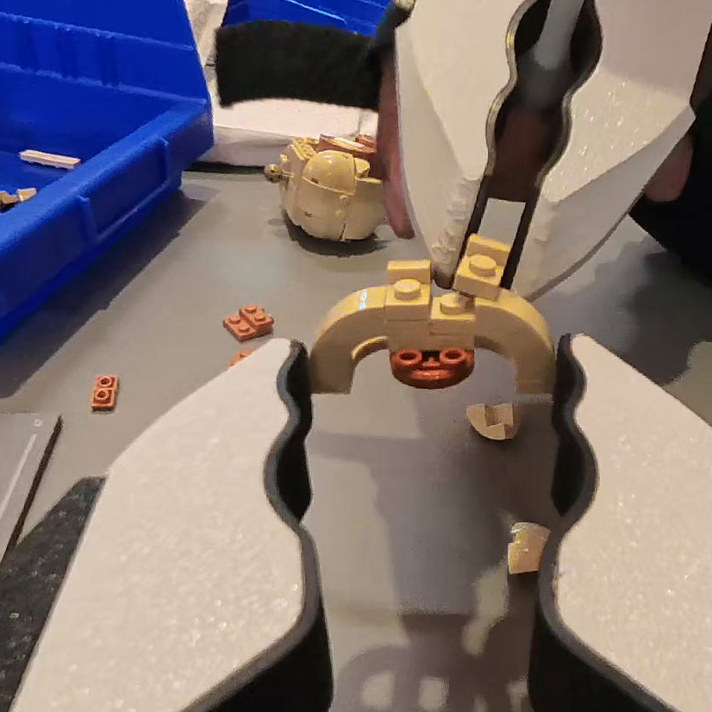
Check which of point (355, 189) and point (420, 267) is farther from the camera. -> point (355, 189)
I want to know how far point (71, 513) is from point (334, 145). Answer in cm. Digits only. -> 32.9
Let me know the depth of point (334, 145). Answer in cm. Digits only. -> 38.9
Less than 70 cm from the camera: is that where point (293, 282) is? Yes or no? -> yes
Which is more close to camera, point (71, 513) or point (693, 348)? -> point (71, 513)
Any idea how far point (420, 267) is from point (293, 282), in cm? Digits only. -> 23.5
